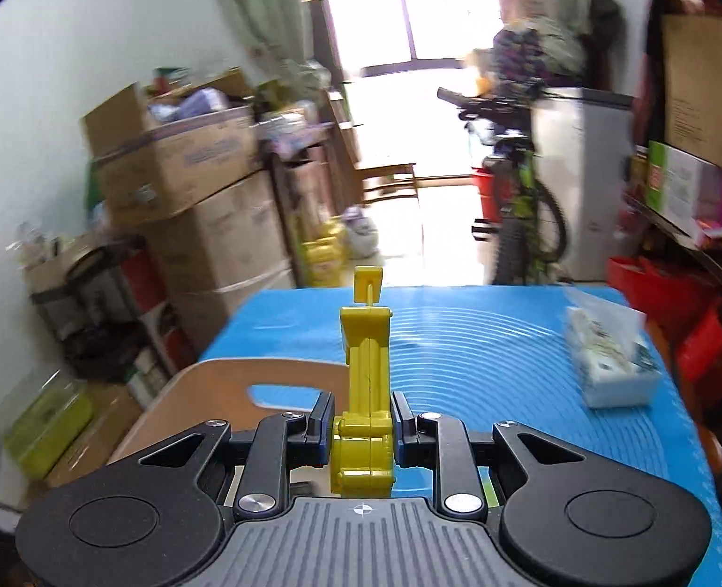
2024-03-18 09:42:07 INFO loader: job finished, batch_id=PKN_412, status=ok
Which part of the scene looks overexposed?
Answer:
The bright window area at the back
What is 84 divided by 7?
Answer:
12
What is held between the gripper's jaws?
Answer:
A yellow plastic clip-like object
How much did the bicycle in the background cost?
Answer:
The photo can't show what the bicycle cost.
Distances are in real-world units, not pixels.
How far do you reckon pixel (100,263) is from pixel (128,452)?
Answer:
Roughly 33.0 in
How much further away from here is pixel (304,153) than pixel (169,471)?
Answer:
Roughly 61.7 in
From where this photo was taken, how far away is the tissue pack at (613,361)?
Answer:
Roughly 11.6 in
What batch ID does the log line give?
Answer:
PKN_412
